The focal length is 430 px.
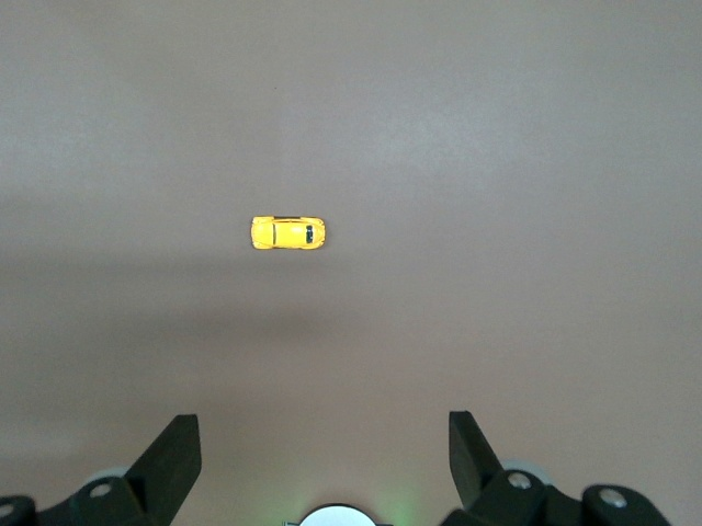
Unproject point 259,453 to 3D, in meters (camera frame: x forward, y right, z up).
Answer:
(0.688, -0.154, -0.307)

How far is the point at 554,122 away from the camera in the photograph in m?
0.593

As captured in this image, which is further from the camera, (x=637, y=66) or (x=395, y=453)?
(x=395, y=453)

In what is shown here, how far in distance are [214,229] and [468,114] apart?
0.402m

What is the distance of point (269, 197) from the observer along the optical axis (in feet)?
2.027

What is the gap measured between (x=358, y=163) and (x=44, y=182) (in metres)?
0.461

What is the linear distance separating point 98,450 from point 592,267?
0.836 metres

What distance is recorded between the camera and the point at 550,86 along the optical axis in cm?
58.5

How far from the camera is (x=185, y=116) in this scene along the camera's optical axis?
599mm

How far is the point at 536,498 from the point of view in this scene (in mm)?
99

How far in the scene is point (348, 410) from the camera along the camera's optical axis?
67.3 cm

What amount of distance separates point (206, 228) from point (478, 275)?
41.0cm

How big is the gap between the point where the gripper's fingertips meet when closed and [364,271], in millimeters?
475

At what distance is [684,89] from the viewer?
1.909 feet

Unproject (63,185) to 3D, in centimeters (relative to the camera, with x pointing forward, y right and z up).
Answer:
(61.7, -42.7, 11.6)

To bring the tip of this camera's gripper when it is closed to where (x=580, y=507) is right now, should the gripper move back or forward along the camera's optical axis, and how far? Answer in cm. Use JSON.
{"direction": "back", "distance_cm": 6.3}

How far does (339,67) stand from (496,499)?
0.588m

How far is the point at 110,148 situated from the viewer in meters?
0.607

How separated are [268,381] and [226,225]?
25.2 cm

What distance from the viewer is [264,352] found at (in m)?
0.658

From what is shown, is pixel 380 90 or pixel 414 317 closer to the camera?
pixel 380 90

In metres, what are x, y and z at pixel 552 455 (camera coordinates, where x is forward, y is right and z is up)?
(0.683, 0.322, -0.310)

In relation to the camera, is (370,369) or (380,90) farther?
(370,369)

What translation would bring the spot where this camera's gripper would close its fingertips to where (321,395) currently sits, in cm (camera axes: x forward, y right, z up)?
(50.5, -3.9, -14.6)

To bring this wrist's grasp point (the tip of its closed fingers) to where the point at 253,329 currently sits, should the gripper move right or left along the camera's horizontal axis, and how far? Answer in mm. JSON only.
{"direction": "left", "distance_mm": 142}
